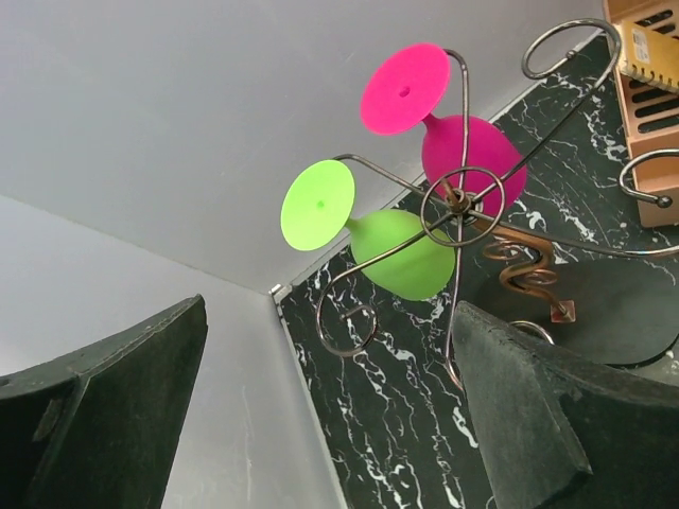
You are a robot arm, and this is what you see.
The spot at (411,381) and the spot at (330,363): how much farther off is the second one? 95 millimetres
Camera distance of the rack located at (463,206)? 263 millimetres
Can you tell how far the spot at (505,488) is from the camera? 102 millimetres
Checking: how far is the spot at (474,57) from my camera right now? 598 millimetres
Compute the depth of the spot at (246,109) in camera coordinates. 554 millimetres
How much distance separates the camera from the spot at (297,34)? 507 millimetres
